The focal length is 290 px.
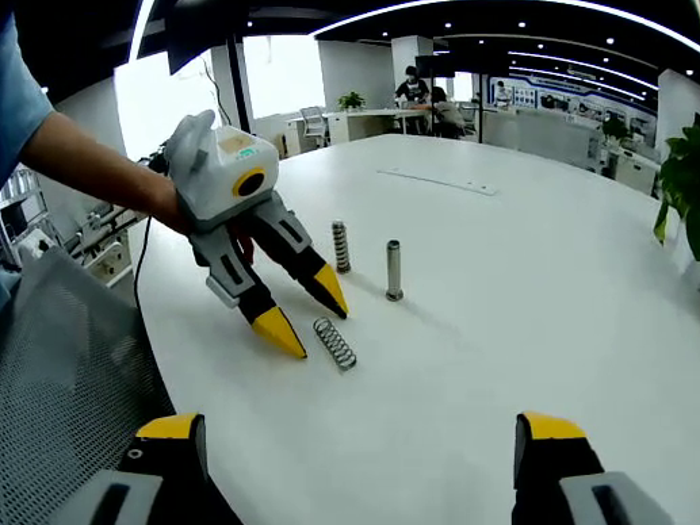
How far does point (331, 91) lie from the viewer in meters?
4.795

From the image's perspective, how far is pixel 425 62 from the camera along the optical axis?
2.872m

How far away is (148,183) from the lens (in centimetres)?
20.4

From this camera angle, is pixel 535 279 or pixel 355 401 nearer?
pixel 355 401

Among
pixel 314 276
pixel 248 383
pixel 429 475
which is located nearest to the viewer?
pixel 429 475

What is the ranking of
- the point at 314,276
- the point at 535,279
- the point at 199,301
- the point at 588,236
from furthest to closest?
1. the point at 588,236
2. the point at 199,301
3. the point at 535,279
4. the point at 314,276

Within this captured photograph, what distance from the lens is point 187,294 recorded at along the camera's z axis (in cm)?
31.7

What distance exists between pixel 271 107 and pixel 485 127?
4.415m

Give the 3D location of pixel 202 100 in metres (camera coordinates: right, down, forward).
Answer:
(-2.285, -2.541, 3.483)

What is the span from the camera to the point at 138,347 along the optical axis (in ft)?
0.828

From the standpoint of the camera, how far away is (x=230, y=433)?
0.162 meters

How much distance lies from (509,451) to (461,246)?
253 millimetres

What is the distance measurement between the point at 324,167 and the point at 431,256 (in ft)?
1.807

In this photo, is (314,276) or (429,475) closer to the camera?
(429,475)

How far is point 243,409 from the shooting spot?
0.180 meters

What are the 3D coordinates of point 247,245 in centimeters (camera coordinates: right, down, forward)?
(-10.6, -1.9, 28.3)

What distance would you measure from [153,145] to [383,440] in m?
4.697

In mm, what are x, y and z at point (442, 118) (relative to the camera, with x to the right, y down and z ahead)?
(1308, -2134, 3651)

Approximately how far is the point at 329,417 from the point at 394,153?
0.825 m

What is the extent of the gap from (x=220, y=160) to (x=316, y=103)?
215.92 inches

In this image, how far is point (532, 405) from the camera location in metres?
0.151

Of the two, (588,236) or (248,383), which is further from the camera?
(588,236)

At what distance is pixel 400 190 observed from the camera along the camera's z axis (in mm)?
539
